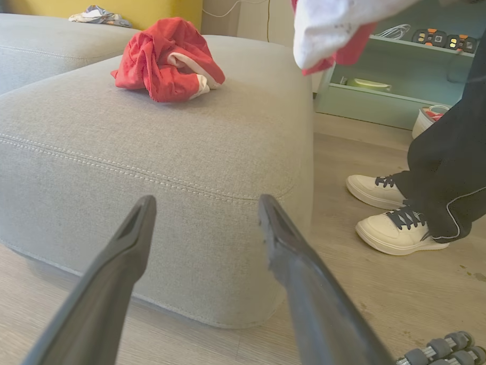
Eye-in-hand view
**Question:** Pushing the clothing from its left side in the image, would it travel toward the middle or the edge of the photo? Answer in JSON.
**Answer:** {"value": "the middle"}

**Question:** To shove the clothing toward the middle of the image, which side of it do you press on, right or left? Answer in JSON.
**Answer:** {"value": "left"}

